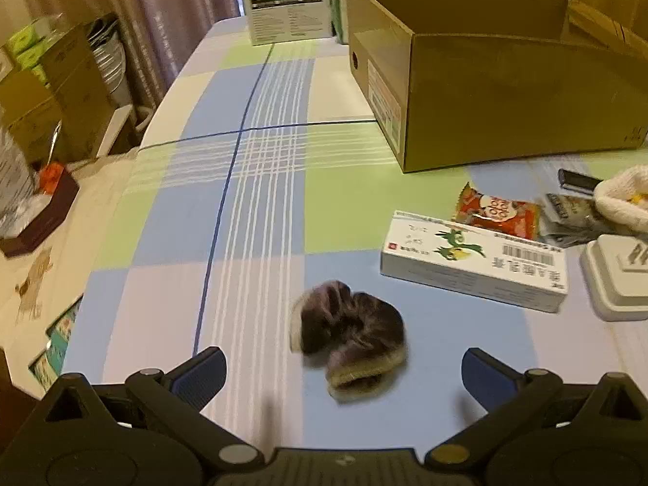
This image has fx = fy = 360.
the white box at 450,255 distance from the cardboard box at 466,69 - 0.14 meters
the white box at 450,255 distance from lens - 0.22 meters
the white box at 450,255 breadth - 0.04 meters
